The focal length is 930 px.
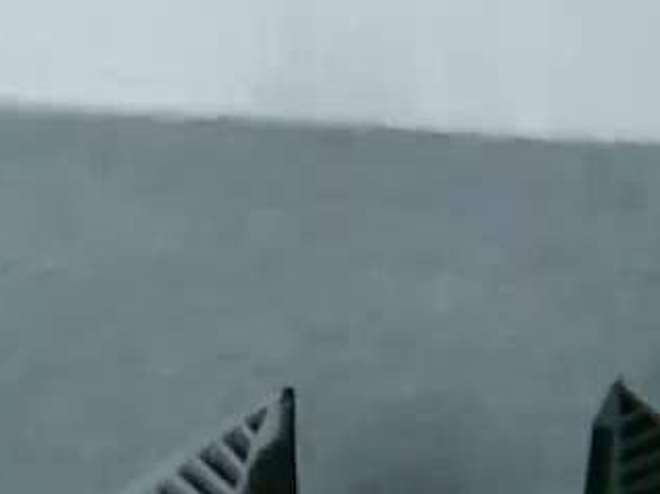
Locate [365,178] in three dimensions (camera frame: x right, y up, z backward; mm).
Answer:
(17, 34, -462)

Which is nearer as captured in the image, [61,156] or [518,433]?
[518,433]

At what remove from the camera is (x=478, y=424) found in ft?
1.25

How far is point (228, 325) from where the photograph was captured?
39.4 centimetres

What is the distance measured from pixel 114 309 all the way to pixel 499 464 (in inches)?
6.66

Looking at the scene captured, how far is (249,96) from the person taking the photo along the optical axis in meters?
0.47

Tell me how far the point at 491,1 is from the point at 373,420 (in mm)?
208

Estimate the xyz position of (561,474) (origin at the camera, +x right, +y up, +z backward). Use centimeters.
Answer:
(9.3, -9.1, -37.1)

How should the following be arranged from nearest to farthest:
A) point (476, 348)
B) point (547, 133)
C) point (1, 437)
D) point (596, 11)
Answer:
point (1, 437) → point (476, 348) → point (596, 11) → point (547, 133)

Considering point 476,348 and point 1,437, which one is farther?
point 476,348

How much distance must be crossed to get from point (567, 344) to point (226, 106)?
205 mm

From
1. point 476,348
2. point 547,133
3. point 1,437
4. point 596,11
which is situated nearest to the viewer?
point 1,437

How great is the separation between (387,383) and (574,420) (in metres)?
0.08

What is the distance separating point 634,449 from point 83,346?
11.84 inches

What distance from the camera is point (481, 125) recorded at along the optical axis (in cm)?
50.5

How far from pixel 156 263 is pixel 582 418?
194mm

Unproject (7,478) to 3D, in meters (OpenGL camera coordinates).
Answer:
(-0.114, -0.082, -0.338)

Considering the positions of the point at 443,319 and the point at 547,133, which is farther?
the point at 547,133

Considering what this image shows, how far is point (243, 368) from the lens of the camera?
0.38m

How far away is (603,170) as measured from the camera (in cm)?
49.4

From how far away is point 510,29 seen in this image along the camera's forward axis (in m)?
0.46

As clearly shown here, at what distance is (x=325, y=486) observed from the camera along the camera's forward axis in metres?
0.35

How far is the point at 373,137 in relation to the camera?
0.48 meters
